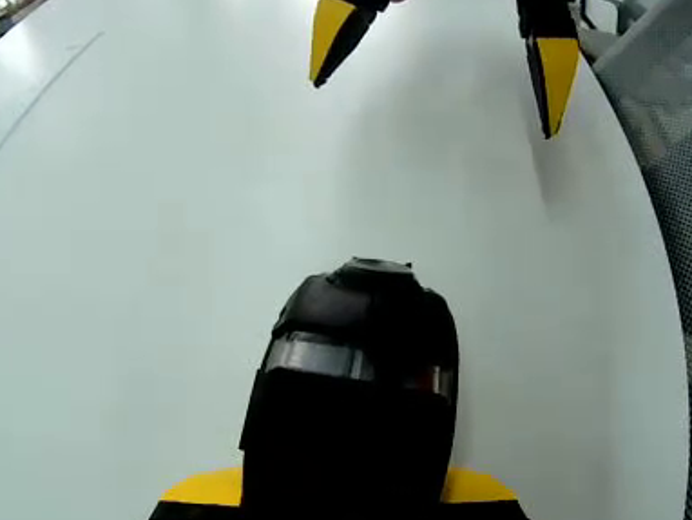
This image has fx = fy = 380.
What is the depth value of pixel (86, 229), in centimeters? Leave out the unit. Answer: 20.6
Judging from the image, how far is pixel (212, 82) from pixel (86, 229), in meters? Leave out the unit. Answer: 0.153
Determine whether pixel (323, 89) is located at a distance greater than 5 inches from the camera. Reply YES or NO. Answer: YES
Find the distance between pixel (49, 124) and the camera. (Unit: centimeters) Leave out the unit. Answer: 27.9
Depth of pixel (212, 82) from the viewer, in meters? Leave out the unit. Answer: 0.275
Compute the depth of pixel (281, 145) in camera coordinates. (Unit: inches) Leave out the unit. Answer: 9.0
